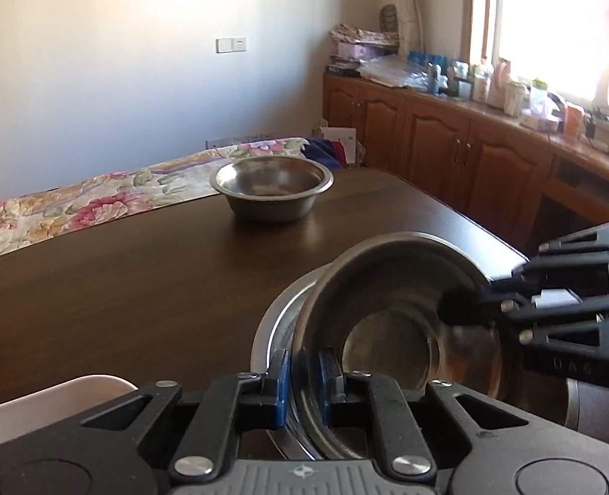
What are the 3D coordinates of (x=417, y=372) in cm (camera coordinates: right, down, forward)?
(6.3, 6.8, 18.9)

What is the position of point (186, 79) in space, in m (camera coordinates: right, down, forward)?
(-0.631, -0.913, 1.772)

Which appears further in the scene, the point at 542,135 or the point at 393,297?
the point at 542,135

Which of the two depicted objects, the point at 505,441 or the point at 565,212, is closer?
the point at 505,441

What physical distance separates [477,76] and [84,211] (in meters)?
1.684

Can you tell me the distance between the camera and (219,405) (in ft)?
0.266

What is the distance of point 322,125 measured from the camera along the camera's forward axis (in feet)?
7.230

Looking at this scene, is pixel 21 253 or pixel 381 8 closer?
pixel 21 253

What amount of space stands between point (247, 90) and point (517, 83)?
1416mm

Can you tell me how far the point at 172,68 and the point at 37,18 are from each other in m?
0.829

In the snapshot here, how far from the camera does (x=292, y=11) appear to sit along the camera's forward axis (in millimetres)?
1819

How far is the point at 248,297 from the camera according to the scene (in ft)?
0.941

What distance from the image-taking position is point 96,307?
26.6 cm

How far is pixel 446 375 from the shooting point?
0.187 metres

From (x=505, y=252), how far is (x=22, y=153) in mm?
2099

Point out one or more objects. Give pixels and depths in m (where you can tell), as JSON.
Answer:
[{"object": "floral cover", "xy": [69, 200], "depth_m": 1.048}, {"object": "dark wooden table", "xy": [104, 286], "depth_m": 0.288}, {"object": "steel plate", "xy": [275, 326]}]

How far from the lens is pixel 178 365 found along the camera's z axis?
22.5 cm

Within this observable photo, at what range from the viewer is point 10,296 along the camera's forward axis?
269mm
